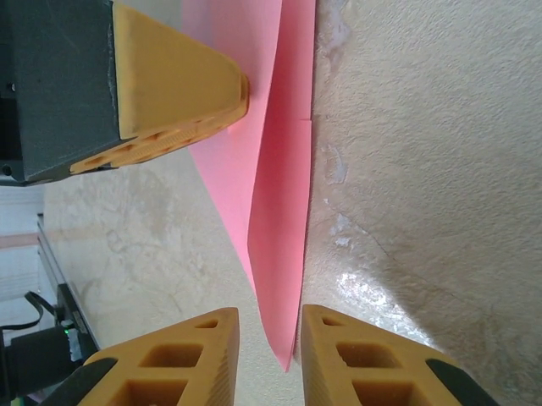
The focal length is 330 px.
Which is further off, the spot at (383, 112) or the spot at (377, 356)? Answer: the spot at (383, 112)
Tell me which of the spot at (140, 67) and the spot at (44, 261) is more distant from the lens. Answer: the spot at (44, 261)
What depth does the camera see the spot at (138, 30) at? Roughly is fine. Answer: 3 inches
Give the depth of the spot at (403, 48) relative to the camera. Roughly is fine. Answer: 4 inches
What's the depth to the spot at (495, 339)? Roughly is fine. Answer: 3 inches
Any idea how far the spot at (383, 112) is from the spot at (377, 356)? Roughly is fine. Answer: 3 inches
